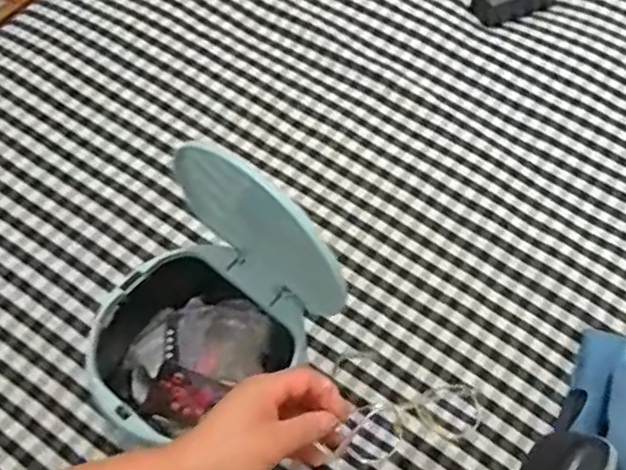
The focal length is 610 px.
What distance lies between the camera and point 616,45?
81.8cm

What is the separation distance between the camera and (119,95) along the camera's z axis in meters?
0.84

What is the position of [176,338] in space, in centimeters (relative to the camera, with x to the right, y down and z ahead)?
(-13.5, 10.6, 67.3)

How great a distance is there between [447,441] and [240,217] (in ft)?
1.01

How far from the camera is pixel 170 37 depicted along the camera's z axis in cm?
88.6

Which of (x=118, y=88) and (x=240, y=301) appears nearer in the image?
(x=240, y=301)

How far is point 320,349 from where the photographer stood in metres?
0.68

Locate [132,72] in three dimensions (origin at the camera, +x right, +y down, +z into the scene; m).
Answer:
(-0.233, -0.218, 0.863)

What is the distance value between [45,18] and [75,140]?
0.23 meters

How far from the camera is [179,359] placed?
2.179 feet

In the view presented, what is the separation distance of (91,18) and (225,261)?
1.633 ft

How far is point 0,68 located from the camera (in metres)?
0.88

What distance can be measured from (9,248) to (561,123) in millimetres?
634

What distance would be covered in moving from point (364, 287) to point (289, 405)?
0.24m

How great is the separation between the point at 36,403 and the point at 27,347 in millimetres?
59

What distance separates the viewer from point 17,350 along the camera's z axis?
2.306 ft

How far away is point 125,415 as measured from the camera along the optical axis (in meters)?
0.56

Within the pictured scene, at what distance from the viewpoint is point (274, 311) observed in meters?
0.60

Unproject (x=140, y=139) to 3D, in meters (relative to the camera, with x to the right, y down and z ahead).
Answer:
(-0.210, -0.122, 0.816)
